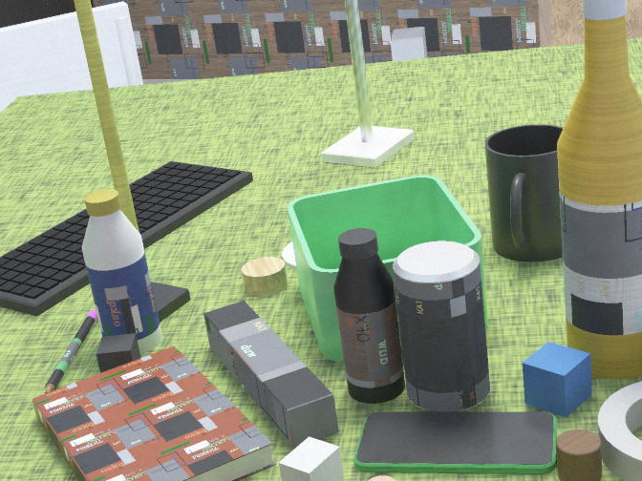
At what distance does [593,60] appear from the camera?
86.8 centimetres

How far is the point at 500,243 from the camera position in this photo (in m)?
1.166

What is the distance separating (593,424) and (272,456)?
24.2cm

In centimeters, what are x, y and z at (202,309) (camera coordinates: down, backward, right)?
(6.7, -115.0, -11.4)

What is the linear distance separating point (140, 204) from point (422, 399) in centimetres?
54.9

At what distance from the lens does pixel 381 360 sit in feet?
3.102

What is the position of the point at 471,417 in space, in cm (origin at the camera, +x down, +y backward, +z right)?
(13.4, -91.2, 11.4)

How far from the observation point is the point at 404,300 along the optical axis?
903 millimetres

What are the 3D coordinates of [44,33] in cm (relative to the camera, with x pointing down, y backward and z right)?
(-44.3, -255.4, -59.3)

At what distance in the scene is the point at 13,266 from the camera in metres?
1.258

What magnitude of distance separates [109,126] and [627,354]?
19.41 inches

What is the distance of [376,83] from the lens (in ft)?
5.669

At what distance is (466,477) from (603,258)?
19.6 centimetres

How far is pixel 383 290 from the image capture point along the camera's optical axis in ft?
3.037

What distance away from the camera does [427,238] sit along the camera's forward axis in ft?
3.872

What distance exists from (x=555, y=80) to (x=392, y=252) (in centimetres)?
56.5

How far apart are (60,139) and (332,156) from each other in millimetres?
449

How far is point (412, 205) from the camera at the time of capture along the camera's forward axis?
45.90 inches
